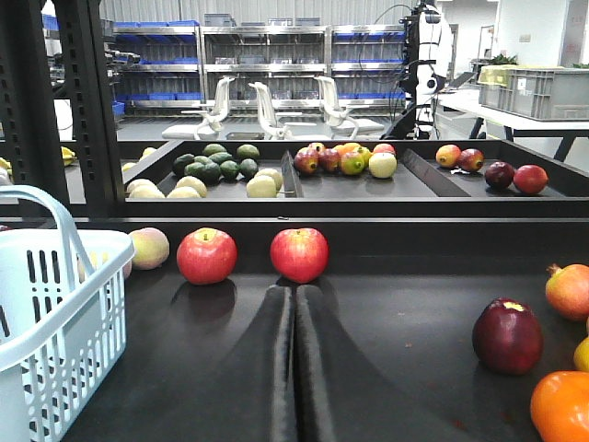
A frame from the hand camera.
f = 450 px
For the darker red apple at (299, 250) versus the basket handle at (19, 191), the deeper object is the darker red apple.
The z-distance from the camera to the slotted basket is 407 millimetres.
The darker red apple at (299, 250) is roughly 96 millimetres across.
